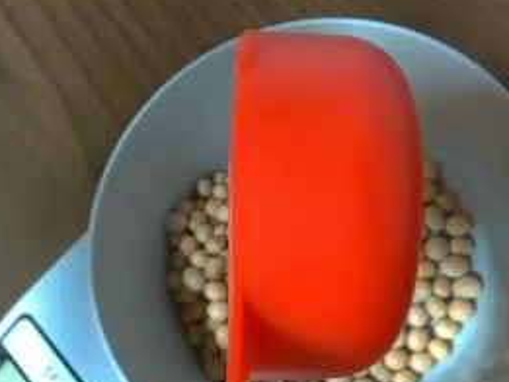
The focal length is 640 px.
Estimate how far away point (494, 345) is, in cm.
16.5
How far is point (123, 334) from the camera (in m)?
0.173
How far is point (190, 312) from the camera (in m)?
0.193
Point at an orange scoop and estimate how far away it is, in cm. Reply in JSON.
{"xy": [326, 172], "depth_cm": 9.3}
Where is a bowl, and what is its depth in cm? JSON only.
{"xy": [482, 139], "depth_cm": 16.4}
